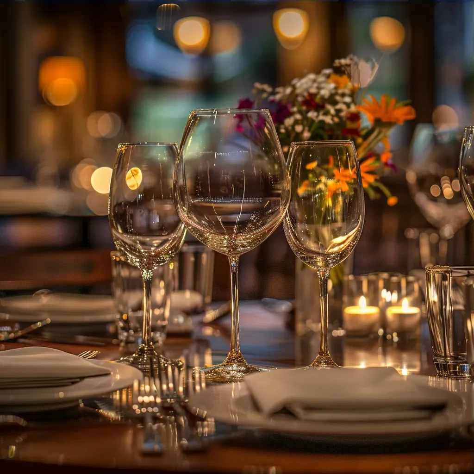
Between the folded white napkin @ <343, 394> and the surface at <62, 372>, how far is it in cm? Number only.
21.2
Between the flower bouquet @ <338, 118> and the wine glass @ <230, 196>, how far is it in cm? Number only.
29.3
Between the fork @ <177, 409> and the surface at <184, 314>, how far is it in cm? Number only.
38.0
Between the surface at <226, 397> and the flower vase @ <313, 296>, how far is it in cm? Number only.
42.1
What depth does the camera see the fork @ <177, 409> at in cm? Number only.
92.4
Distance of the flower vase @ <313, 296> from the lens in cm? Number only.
131.1
